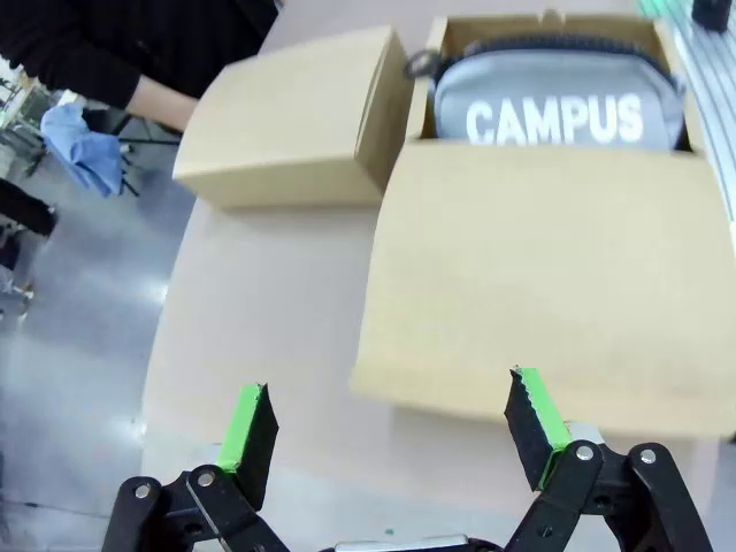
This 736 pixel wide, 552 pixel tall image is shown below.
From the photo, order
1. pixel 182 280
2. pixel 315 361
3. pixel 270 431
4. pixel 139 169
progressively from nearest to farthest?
1. pixel 270 431
2. pixel 315 361
3. pixel 182 280
4. pixel 139 169

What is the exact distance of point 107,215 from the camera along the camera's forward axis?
2.346 metres

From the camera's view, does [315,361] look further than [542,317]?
Yes

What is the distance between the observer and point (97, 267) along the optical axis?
2216mm

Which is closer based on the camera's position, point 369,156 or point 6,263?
point 369,156

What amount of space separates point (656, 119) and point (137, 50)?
71.7 centimetres

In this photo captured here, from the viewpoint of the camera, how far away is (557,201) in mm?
254

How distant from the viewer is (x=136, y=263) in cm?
203.1

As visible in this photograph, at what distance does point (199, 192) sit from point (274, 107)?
0.459 ft

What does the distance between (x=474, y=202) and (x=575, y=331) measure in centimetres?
11.2

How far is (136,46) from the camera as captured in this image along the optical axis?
536 millimetres

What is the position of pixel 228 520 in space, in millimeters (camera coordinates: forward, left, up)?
(76, 30, -51)

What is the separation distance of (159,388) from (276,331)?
0.185 m

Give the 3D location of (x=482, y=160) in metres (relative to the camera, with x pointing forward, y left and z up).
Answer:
(0.290, -0.084, 0.089)

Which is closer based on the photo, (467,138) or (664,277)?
(664,277)

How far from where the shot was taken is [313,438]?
36.2 centimetres

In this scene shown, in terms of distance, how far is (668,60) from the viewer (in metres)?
0.263

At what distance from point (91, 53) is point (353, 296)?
0.568 metres

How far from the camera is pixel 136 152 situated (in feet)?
8.001

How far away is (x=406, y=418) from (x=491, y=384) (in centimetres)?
13.1

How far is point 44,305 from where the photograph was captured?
2.431m

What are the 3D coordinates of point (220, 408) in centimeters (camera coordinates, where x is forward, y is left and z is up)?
(41.1, 15.7, -13.5)

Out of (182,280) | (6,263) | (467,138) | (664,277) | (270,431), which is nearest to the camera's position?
(270,431)
